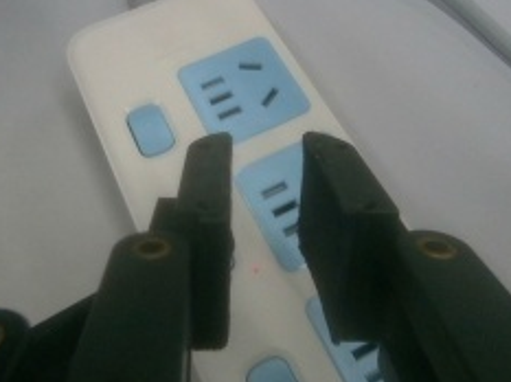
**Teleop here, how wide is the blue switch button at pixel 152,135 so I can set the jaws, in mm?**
11mm

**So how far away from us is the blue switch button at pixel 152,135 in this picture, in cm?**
15.0cm

